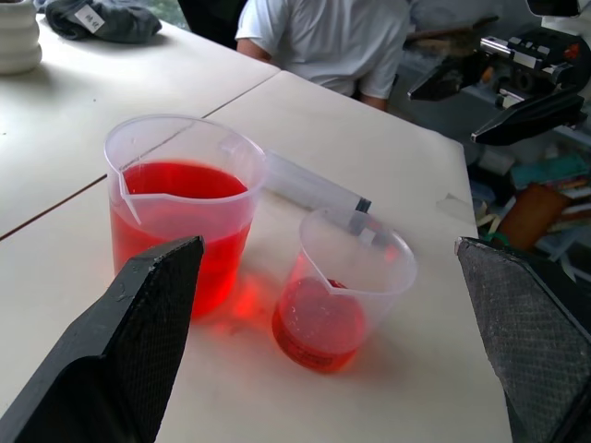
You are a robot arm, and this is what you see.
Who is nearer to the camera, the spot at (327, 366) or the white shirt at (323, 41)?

spot at (327, 366)

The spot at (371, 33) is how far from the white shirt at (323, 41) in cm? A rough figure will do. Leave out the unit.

14

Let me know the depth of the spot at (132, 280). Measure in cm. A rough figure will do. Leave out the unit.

7

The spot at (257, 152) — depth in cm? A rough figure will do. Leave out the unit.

24

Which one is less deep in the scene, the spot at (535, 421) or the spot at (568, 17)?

spot at (535, 421)

